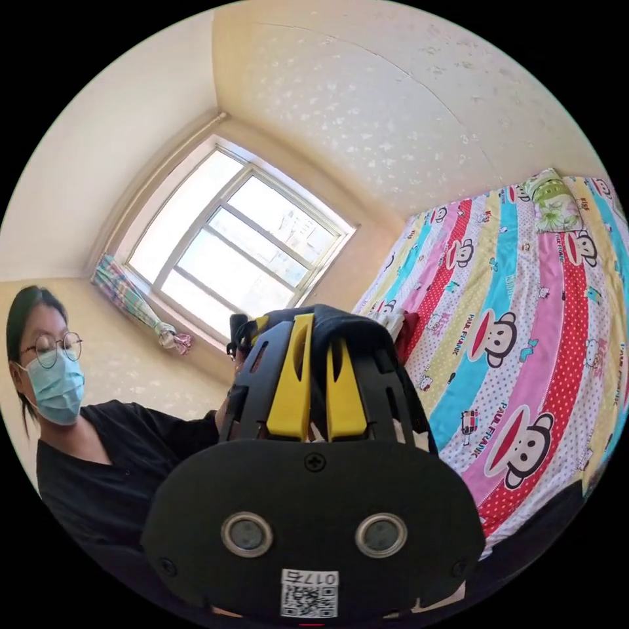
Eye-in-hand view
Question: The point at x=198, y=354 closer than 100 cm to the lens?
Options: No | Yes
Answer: No

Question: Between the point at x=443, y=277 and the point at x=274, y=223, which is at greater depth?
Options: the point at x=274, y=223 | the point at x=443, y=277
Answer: the point at x=274, y=223

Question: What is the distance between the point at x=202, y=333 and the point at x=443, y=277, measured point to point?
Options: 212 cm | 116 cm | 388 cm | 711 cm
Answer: 212 cm

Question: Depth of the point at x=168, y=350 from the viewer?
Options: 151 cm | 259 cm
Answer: 151 cm

